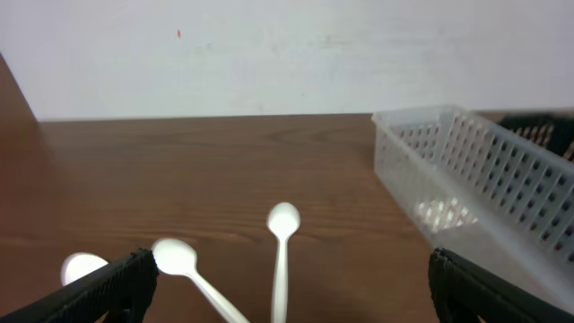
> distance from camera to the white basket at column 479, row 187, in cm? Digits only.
35.4
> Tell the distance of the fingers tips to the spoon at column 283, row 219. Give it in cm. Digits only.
25.1
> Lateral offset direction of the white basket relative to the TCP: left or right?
right
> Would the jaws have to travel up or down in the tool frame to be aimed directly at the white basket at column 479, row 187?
down
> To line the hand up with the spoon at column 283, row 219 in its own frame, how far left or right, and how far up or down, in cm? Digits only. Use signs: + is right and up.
-0.6, -13.9
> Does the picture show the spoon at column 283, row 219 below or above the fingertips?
above
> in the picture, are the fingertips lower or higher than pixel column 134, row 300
higher
